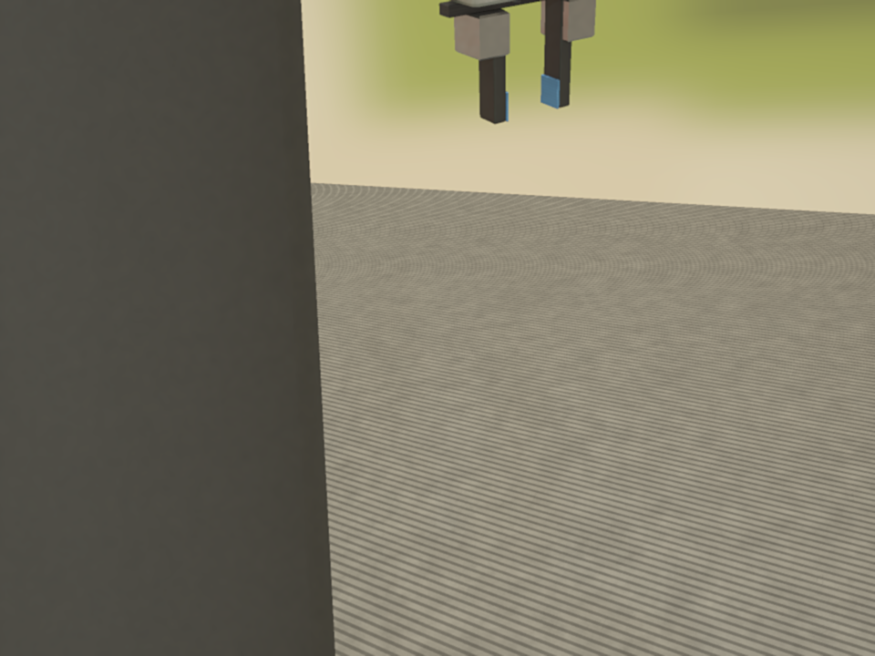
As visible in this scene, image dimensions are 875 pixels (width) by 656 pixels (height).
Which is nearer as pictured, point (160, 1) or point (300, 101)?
point (160, 1)

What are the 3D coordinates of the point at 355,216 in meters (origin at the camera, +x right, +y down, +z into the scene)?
(-0.475, -0.650, 4.850)

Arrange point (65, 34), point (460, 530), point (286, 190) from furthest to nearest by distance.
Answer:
1. point (460, 530)
2. point (286, 190)
3. point (65, 34)

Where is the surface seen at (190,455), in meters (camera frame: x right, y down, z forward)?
(-0.030, 0.015, 0.102)

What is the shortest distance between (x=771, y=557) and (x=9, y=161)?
72.79 inches

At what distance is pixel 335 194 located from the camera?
5475 mm

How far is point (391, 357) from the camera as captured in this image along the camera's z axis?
9.393 feet

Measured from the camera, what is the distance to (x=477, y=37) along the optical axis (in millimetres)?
406

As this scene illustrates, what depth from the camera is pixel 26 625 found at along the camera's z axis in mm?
99

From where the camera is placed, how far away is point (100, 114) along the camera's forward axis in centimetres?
9.2

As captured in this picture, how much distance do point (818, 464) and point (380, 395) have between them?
124.6 cm

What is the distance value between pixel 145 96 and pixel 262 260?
0.95 inches

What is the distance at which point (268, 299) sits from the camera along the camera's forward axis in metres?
0.108

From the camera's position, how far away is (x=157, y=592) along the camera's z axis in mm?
101

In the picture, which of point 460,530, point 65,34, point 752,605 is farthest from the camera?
point 460,530

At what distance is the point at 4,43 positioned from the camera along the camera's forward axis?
0.089 m

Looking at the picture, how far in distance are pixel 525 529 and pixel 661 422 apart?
60.8 centimetres

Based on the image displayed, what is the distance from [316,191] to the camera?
5.614 m

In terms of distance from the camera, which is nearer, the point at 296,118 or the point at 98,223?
the point at 98,223

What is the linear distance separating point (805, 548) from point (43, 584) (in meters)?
1.874

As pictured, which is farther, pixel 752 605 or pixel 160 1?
pixel 752 605

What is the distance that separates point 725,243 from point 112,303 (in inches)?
152.81

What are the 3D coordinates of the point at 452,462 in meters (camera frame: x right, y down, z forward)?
(0.039, 0.352, 2.180)
